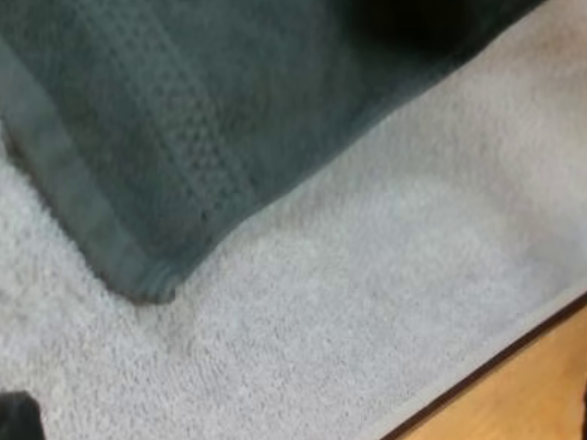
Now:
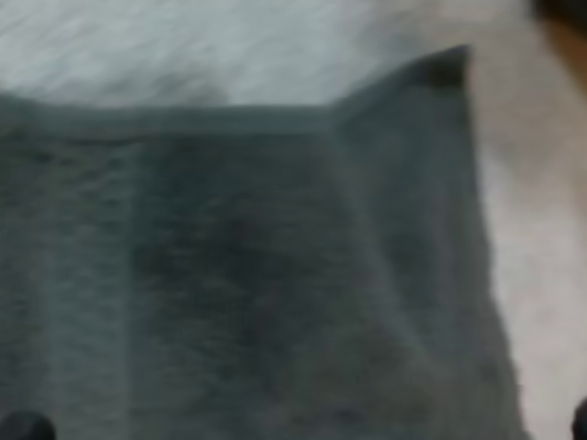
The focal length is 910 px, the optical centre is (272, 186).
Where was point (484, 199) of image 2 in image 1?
out of view
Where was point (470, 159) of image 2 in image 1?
out of view
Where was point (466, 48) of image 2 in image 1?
out of view
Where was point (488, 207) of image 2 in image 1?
out of view
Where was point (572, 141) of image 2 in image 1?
out of view
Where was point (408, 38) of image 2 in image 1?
out of view
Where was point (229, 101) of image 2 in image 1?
out of view
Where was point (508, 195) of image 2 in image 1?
out of view
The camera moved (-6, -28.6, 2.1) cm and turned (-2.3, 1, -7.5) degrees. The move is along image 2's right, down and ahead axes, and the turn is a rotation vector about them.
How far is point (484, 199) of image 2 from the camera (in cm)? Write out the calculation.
Match in image 1: out of view, so can't triangulate
Depth by eye ≈ 36.6 cm
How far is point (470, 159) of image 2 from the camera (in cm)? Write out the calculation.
Match in image 1: out of view, so can't triangulate
Depth by eye ≈ 36.1 cm
